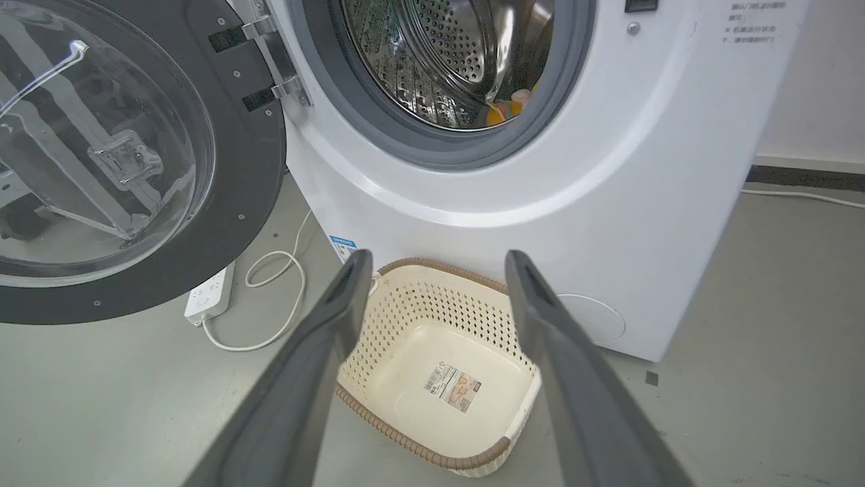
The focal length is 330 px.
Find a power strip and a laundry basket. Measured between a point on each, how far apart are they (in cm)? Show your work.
Power strip: pixel (208, 296), depth ~ 81.5 cm
Laundry basket: pixel (440, 379), depth ~ 54.9 cm
Gap across the image ~ 57.6 cm
Depth gap = 81.5 - 54.9 = 26.6 cm
Total distance = sqrt(gap across the image**2 + depth gap**2) = sqrt(57.6**2 + 26.6**2) = 63.4 cm
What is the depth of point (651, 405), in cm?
45.8
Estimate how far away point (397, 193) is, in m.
0.513
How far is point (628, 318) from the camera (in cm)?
43.4
